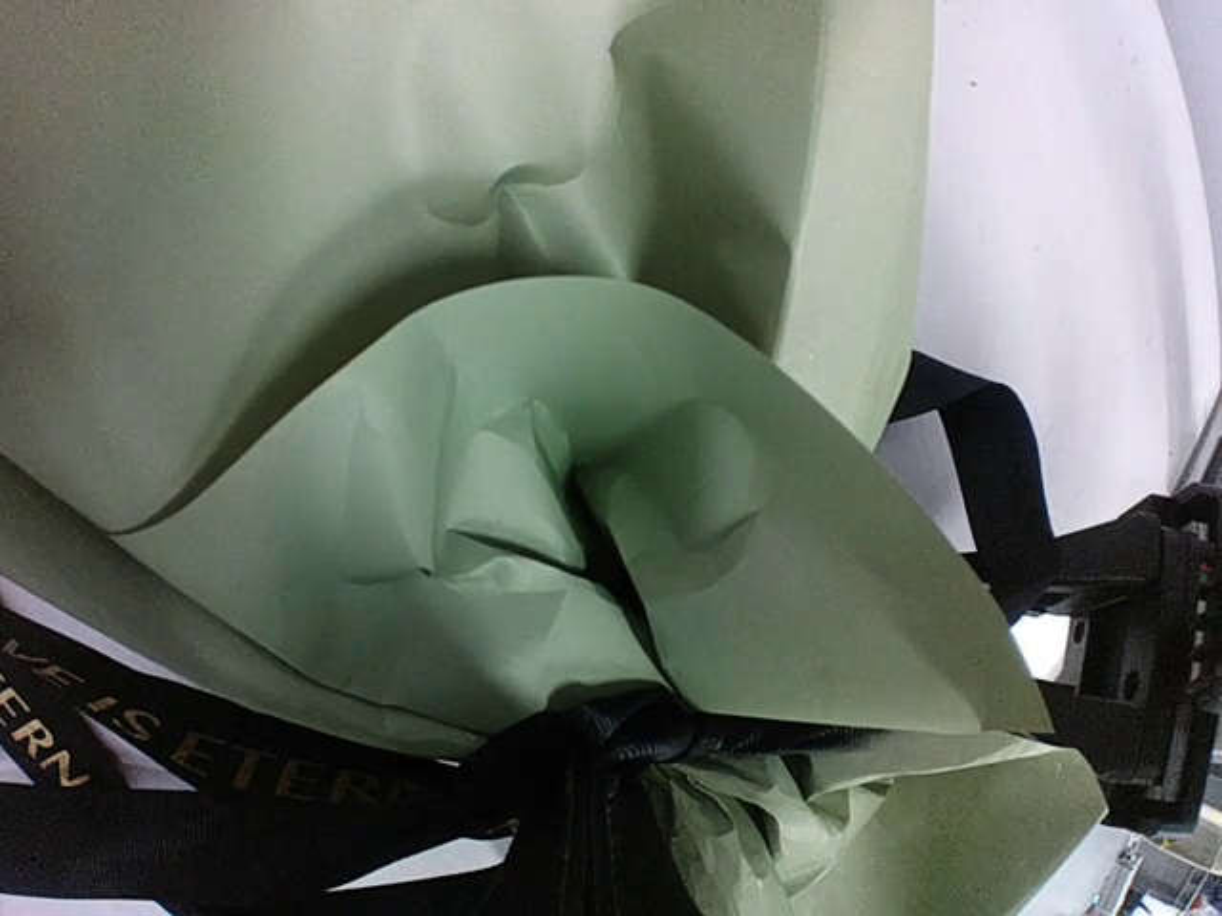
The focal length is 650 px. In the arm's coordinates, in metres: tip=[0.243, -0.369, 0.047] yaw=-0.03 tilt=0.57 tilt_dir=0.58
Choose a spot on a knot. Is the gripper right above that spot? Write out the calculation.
Knot: at (650, 735)
Going straight down, the gripper lands at: (497, 661)
Gap right in the picture ~ 0.006 m
Gap up in the picture ~ 0.008 m (measured in the arm's xy plane; from this camera angle, the point appears below the landing spot)
Picture right, in the arm's axes = (cos(yaw), sin(yaw)) = (cos(-0.03), sin(-0.03)) = (1.000, -0.030)
Picture up, in the arm's axes = (-sin(yaw), cos(yaw)) = (0.030, 1.000)
Move = gap right * picture right + gap up * picture up = 0.006 * (1.000, -0.030) + 0.008 * (0.030, 1.000) = (0.006, 0.008) m
Goal = tip + move = (0.243, -0.369) + (0.006, 0.008) = (0.249, -0.361) m
Length of the move = sqrt(0.006**2 + 0.008**2) = 0.010 m
Lined up (within 0.02 m)? 0.010 < 0.02, so yes
